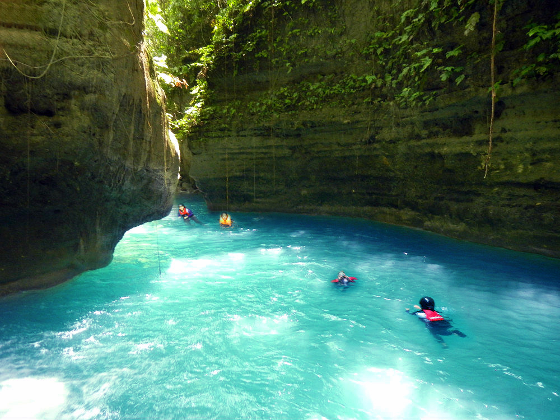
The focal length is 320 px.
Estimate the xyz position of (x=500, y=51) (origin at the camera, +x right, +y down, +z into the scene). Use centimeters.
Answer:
(592, -424, 859)

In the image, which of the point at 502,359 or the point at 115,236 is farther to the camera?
the point at 115,236

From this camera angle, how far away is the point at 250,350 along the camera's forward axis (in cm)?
489

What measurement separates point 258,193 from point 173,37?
36.6ft

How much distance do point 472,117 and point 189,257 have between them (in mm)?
9459

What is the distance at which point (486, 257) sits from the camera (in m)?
8.78

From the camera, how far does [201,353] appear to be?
15.7 feet

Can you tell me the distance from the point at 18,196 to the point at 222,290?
416cm

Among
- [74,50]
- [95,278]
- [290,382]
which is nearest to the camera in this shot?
[290,382]

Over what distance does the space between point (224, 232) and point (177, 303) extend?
6550 millimetres

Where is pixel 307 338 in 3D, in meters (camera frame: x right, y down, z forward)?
(0.45, 2.09, 5.20)

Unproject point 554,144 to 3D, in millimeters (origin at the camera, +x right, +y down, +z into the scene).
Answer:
(6835, -1623, 7977)

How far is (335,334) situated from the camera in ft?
17.5

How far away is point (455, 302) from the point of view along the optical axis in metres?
6.40

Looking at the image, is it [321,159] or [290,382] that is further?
[321,159]

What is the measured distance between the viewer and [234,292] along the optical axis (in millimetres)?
7000

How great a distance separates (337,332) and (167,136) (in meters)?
6.41

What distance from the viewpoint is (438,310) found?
20.0ft

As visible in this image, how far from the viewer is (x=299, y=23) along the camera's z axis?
13.7 m

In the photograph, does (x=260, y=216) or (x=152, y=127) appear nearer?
(x=152, y=127)

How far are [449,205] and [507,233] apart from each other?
1872 mm

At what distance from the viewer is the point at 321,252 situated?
32.2 feet

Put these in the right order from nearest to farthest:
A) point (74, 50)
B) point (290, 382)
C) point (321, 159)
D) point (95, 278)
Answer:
point (290, 382) → point (74, 50) → point (95, 278) → point (321, 159)
